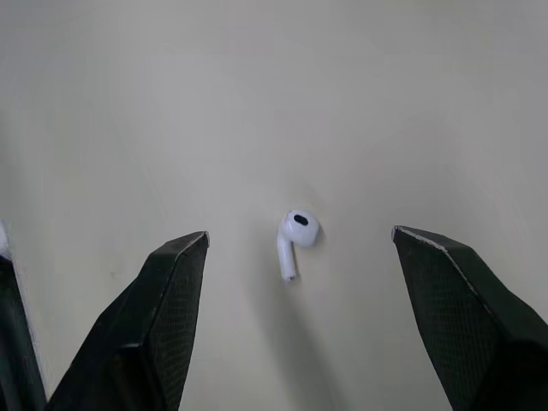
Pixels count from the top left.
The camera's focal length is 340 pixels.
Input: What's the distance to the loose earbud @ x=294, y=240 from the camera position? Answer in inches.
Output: 5.6
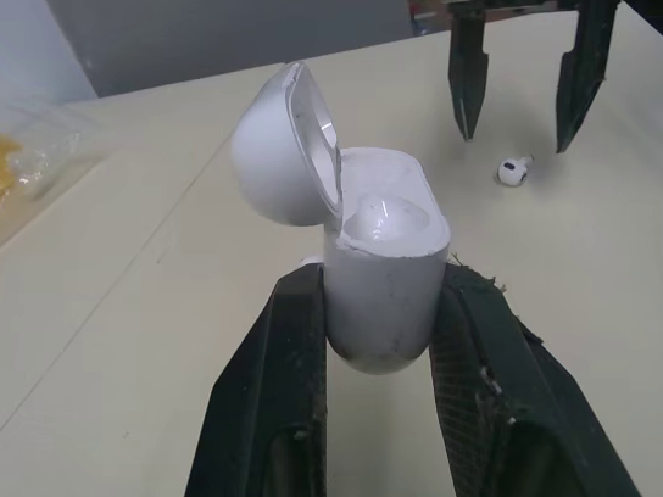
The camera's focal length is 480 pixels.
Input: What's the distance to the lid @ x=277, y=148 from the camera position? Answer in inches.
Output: 2.7
